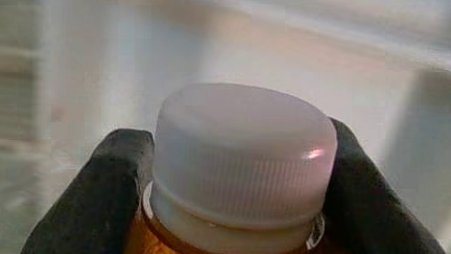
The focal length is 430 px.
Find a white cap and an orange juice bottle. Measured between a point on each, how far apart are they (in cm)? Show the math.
White cap: at (245, 154), depth: about 6.0 cm
Orange juice bottle: at (234, 198), depth: about 6.1 cm
Offset in the image plane: about 0.7 cm
Depth offset = 6.1 - 6.0 = 0.1 cm
Distance = sqrt(offset in the image plane^2 + depth offset^2) = sqrt(0.7^2 + 0.1^2) = 0.7 cm
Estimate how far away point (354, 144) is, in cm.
8.2
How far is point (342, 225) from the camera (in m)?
0.066
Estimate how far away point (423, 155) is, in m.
0.314
